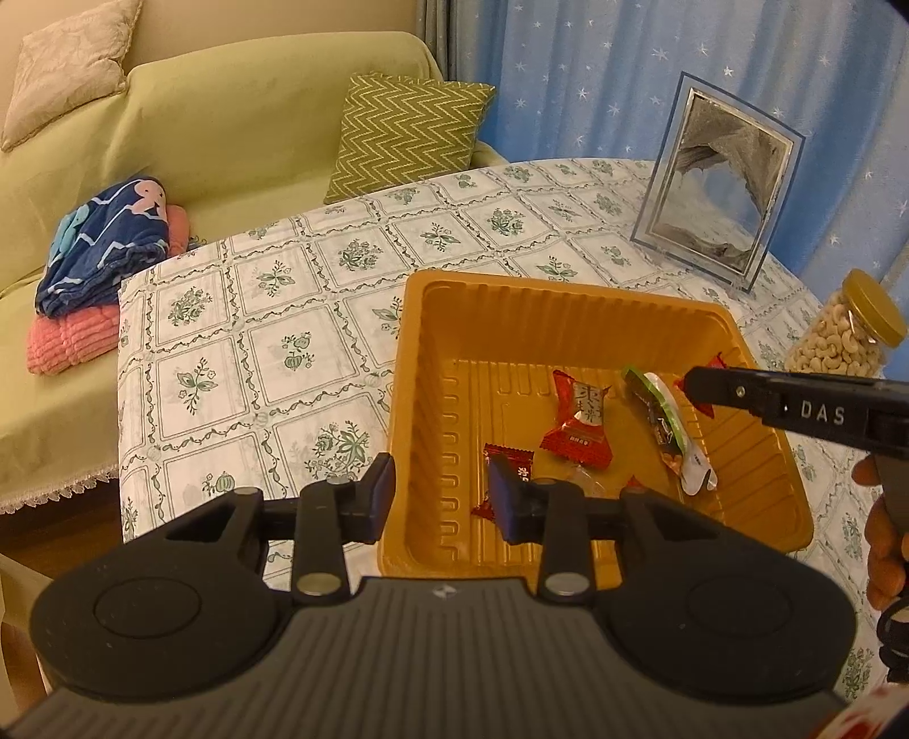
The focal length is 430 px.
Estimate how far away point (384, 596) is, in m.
0.06
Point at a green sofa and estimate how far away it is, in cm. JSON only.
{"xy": [199, 142], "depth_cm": 88.5}
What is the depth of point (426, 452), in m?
0.24
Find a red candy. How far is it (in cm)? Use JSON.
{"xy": [577, 424], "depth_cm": 26.3}
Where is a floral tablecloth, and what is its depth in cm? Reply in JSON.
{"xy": [256, 341], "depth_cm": 32.3}
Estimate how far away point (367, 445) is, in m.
0.27
